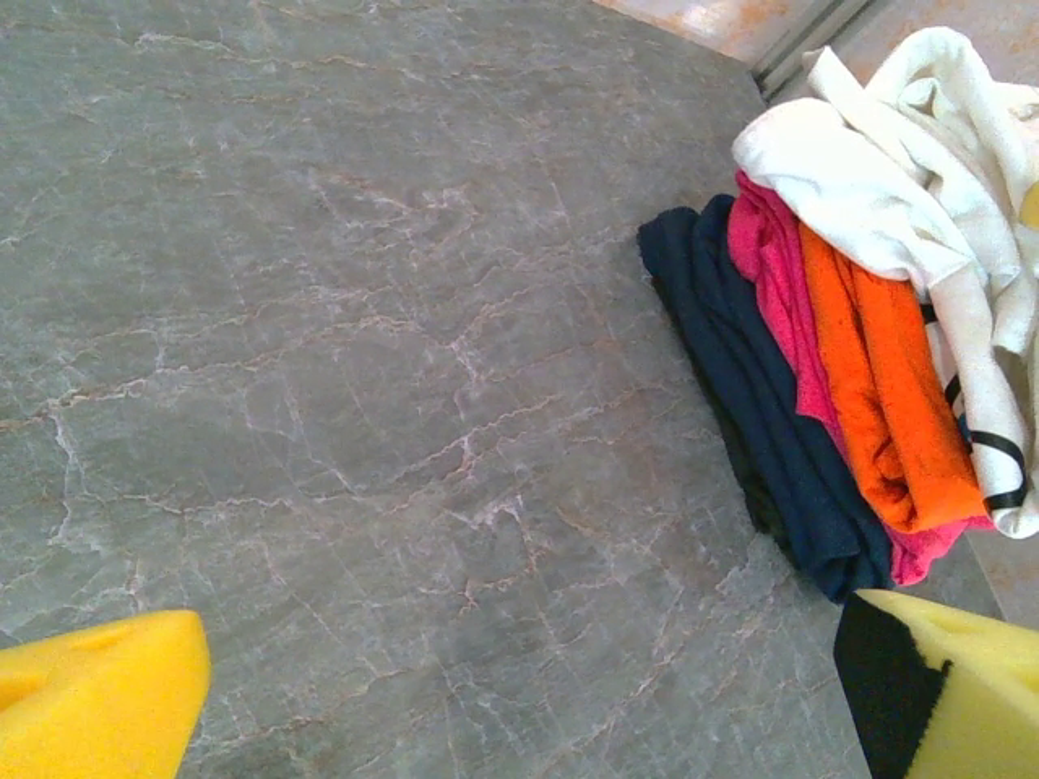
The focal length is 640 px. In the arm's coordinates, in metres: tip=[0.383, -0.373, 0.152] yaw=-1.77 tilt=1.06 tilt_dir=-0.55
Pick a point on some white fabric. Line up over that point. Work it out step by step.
White fabric: pixel (911, 169)
Going straight down, the gripper lands at: (293, 688)
Error right in the image ≈ 0.207 m
Error up in the image ≈ 0.212 m
Image right, in the arm's axes = (cos(yaw), sin(yaw)) = (cos(-1.77), sin(-1.77)) = (-0.198, -0.980)
Image up, in the arm's axes = (-sin(yaw), cos(yaw)) = (0.980, -0.198)
Move = error right × image right + error up × image up = 0.207 × (-0.198, -0.980) + 0.212 × (0.980, -0.198) = (0.167, -0.245) m
Goal = tip + move = (0.383, -0.373) + (0.167, -0.245) = (0.550, -0.618) m
Distance to move = √(0.167² + (-0.245)²) = 0.297 m
Lined up before moving (within 0.02 m)? 0.297 ≥ 0.02, so no
